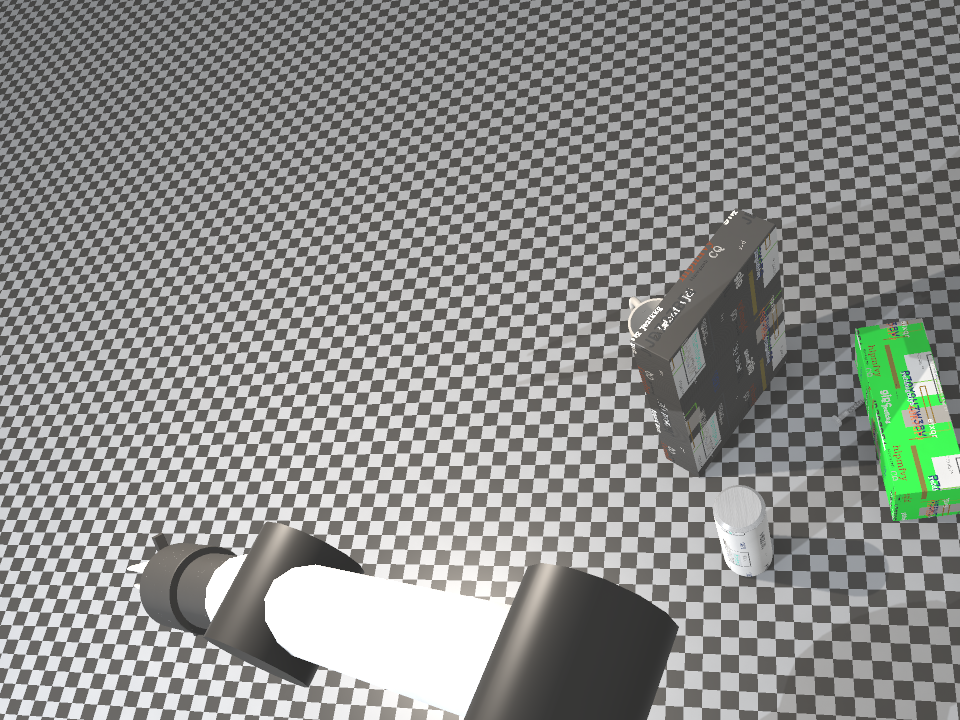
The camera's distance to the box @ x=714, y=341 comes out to 109.1 cm.
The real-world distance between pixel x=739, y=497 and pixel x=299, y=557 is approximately 49.7 cm.
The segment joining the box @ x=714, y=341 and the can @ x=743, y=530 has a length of 19.6 cm.
